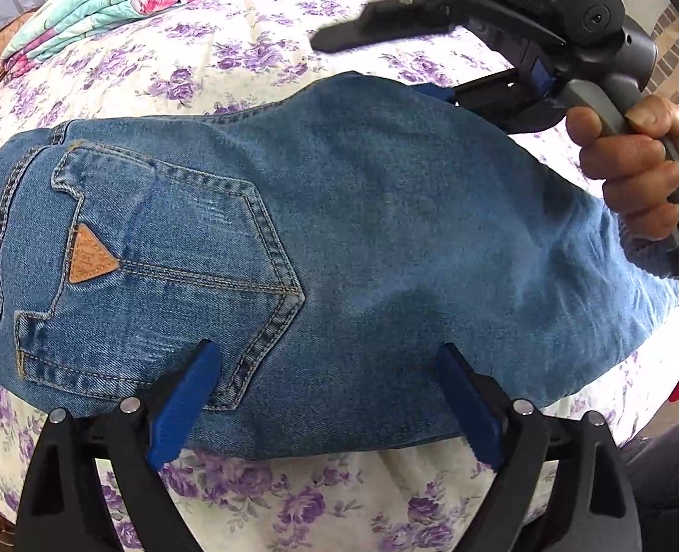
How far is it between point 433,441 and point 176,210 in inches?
6.15

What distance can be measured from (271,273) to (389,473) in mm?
106

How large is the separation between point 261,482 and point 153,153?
0.16m

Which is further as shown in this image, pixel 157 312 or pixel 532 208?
pixel 532 208

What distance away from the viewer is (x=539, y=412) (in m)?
0.07

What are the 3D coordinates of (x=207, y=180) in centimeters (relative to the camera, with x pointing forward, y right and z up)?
(12.4, -6.3, 4.6)

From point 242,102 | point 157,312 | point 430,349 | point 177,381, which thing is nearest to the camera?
point 177,381

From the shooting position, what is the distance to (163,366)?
0.09 m

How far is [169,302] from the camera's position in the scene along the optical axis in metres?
0.10

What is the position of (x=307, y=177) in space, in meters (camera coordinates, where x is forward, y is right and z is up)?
(0.134, -0.015, 0.047)

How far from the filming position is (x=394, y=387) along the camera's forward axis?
0.368 feet

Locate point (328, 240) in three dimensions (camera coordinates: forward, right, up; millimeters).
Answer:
(129, -5, 16)

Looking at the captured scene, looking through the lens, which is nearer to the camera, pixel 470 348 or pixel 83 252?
pixel 83 252

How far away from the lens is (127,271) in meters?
0.09

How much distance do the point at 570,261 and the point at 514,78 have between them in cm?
11.3

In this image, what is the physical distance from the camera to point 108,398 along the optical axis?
0.08m

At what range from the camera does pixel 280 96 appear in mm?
175

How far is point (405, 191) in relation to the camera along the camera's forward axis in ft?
0.43

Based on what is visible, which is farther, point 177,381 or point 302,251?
point 302,251

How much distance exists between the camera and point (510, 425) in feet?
0.21

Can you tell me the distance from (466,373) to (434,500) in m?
0.08

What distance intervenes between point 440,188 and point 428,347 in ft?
0.24

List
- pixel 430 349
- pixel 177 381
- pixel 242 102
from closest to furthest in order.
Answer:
pixel 177 381
pixel 430 349
pixel 242 102
